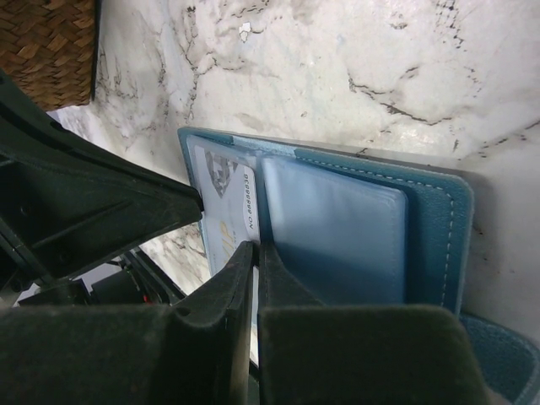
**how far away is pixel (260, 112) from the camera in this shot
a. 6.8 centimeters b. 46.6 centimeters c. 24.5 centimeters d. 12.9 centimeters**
d

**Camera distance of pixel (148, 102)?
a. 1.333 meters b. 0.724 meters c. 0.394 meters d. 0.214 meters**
d

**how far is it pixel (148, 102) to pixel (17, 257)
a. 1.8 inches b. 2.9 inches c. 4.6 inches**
c

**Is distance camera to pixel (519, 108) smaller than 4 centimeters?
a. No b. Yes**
a

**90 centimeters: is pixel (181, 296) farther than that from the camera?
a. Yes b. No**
b

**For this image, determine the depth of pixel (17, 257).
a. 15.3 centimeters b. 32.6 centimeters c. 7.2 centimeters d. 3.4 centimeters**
a

